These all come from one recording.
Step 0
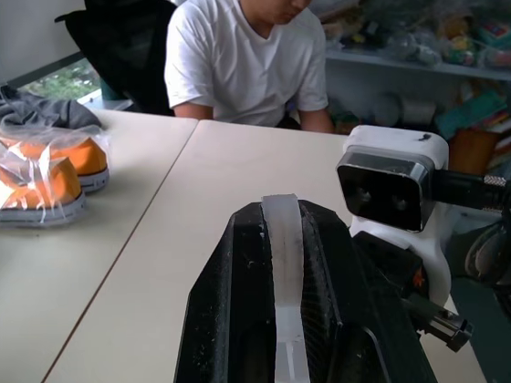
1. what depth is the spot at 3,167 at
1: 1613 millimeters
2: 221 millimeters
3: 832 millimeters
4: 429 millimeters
4
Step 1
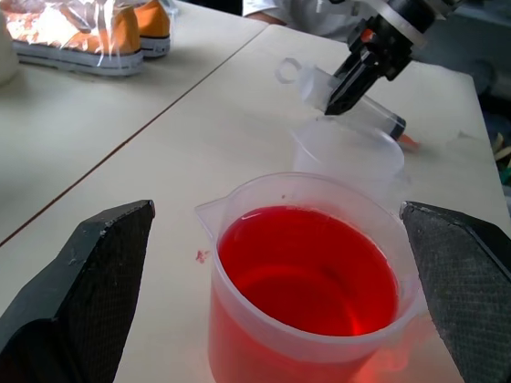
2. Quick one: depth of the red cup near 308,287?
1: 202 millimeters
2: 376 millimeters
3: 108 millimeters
1
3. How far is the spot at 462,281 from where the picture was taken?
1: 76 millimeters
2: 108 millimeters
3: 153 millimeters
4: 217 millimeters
1
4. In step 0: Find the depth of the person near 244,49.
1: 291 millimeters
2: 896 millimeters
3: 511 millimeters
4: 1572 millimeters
2
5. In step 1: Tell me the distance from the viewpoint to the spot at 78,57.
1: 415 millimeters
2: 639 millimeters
1
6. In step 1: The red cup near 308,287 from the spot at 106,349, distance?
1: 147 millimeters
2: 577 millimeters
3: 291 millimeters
1
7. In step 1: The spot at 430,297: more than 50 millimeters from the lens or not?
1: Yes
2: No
1
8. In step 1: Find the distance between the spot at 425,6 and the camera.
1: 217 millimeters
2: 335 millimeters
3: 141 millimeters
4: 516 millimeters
2
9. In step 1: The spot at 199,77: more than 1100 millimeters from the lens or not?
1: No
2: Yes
1
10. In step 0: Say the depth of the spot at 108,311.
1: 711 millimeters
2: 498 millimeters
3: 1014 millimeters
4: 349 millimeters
4
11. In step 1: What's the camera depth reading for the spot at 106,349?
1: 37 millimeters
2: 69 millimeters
2
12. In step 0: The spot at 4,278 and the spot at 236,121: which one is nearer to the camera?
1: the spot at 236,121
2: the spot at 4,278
2
